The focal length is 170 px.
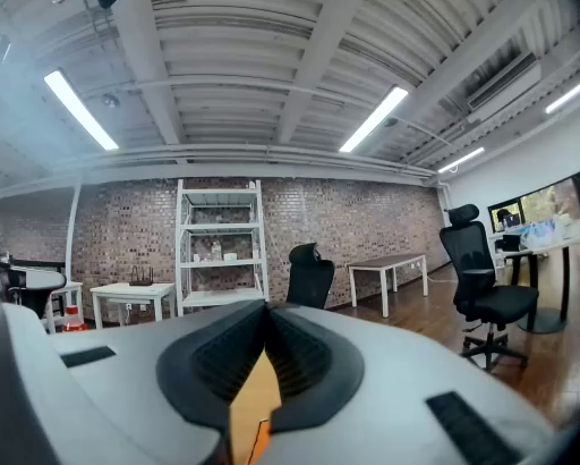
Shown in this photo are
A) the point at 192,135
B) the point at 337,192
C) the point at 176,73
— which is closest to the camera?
the point at 176,73

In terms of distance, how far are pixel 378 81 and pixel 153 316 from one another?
4221 mm

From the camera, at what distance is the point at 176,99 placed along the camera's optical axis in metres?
1.409

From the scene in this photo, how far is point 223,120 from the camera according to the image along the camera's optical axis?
78.06 inches

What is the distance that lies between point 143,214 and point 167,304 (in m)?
1.372

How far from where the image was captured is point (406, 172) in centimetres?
383.0

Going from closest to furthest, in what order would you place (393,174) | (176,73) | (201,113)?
(176,73), (201,113), (393,174)

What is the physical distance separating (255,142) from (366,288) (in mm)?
3250

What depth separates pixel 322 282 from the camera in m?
1.060

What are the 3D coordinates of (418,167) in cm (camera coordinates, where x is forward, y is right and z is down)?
(377.5, 329.2, -155.2)

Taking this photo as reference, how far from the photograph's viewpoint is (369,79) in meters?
1.589

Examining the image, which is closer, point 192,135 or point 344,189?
point 192,135

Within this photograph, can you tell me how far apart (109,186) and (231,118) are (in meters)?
2.331

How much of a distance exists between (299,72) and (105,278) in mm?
3706

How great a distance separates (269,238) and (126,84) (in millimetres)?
2678

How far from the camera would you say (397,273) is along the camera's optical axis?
346.5 cm

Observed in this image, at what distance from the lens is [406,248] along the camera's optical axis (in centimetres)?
367.6

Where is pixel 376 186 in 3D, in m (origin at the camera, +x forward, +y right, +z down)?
(3.668, 1.960, -0.990)

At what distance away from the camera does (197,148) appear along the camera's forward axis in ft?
6.226

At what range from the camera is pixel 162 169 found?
7.193ft

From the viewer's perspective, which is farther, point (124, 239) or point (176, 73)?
point (124, 239)

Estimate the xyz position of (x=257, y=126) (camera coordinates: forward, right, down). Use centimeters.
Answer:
(223.8, -43.8, -156.1)

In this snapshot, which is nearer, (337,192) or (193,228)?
(193,228)
